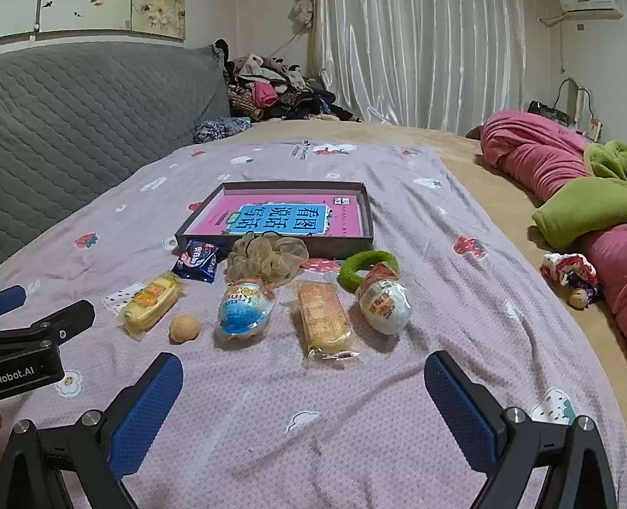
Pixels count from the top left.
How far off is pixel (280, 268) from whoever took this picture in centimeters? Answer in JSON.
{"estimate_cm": 34.6}
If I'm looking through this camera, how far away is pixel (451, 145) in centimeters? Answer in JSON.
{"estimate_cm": 119.6}
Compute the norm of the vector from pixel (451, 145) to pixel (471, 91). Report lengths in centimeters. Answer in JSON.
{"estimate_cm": 180.7}
